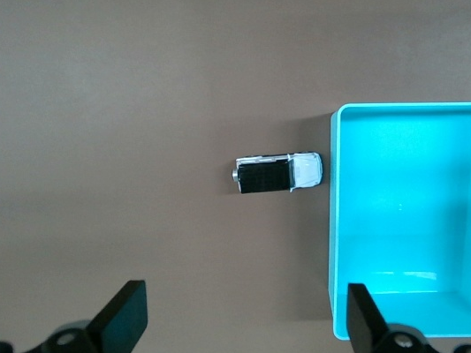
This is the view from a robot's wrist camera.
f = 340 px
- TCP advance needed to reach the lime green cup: Can't see any lime green cup.
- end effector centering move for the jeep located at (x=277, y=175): Right by 2.0 centimeters, up by 0.7 centimeters.
